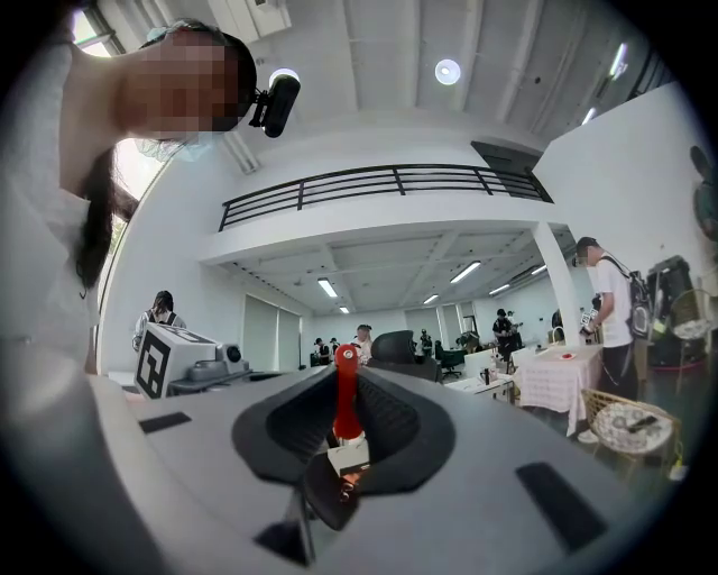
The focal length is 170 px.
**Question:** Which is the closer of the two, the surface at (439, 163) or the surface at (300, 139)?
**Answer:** The surface at (439, 163)

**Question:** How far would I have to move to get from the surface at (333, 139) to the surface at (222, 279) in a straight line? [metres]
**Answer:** 3.55 metres

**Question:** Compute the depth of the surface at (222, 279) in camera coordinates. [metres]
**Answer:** 2.62 metres

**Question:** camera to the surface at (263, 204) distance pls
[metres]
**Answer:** 2.53 metres

